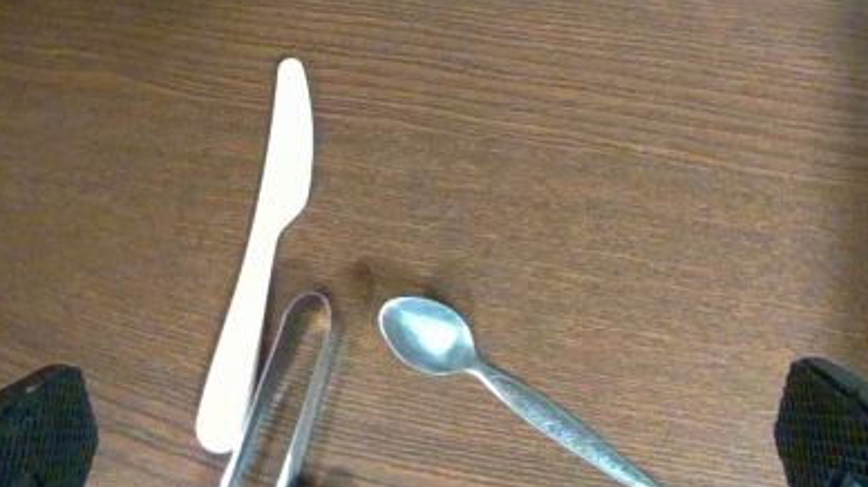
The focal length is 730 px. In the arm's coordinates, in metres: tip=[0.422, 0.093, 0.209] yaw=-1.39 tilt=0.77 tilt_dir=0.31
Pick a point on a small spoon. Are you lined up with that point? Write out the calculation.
Small spoon: at (493, 378)
Spot straight below the gripper: (503, 380)
Error right in the picture ≈ -0.004 m
Error up in the picture ≈ 0.001 m
Picture right, in the arm's axes = (cos(yaw), sin(yaw)) = (cos(-1.39), sin(-1.39)) = (0.180, -0.984)
Picture up, in the arm's axes = (-sin(yaw), cos(yaw)) = (0.984, 0.180)
Move = error right × picture right + error up × picture up = -0.004 × (0.180, -0.984) + 0.001 × (0.984, 0.180) = (0.000, 0.004) m
Goal = tip + move = (0.422, 0.093) + (0.000, 0.004) = (0.422, 0.097) m
Length of the move = √(0.000² + 0.004²) = 0.004 m
Lined up (within 0.02 m)? 0.004 < 0.02, so yes
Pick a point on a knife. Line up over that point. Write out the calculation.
Knife: at (260, 255)
Spot straight below the gripper: (503, 380)
Error right in the picture ≈ -0.109 m
Error up in the picture ≈ 0.054 m
Picture right, in the arm's axes = (cos(yaw), sin(yaw)) = (cos(-1.39), sin(-1.39)) = (0.180, -0.984)
Picture up, in the arm's axes = (-sin(yaw), cos(yaw)) = (0.984, 0.180)
Move = error right × picture right + error up × picture up = -0.109 × (0.180, -0.984) + 0.054 × (0.984, 0.180) = (0.034, 0.117) m
Goal = tip + move = (0.422, 0.093) + (0.034, 0.117) = (0.456, 0.210) m
Length of the move = √(0.034² + 0.117²) = 0.122 m
Lined up before moving (within 0.02 m)? 0.122 ≥ 0.02, so no
